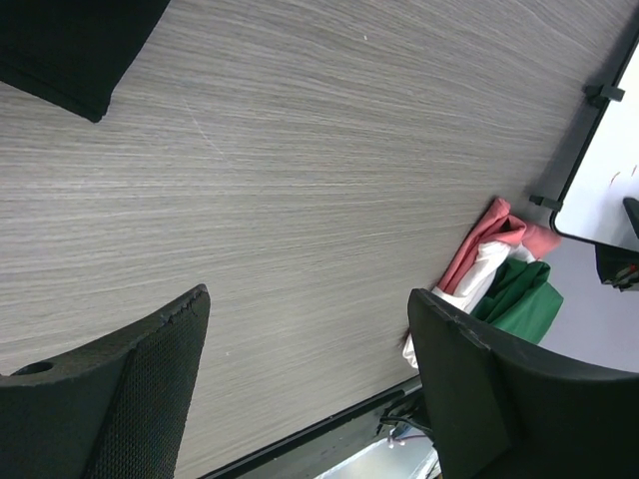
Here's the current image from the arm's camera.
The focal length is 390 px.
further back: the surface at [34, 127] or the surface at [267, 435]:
the surface at [267, 435]
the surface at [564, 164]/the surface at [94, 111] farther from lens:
the surface at [564, 164]
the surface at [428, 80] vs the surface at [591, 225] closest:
the surface at [428, 80]
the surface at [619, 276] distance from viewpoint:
20.6 in
